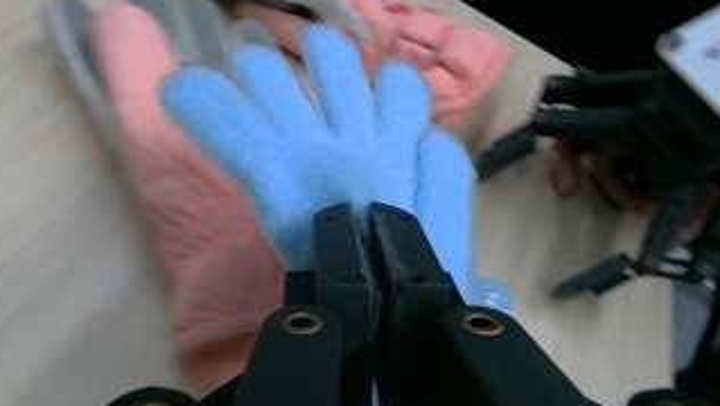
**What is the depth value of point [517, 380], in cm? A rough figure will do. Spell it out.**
Six centimetres

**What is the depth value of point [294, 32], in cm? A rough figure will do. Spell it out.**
Thirty centimetres

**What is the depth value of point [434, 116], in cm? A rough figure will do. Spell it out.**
Twenty-nine centimetres

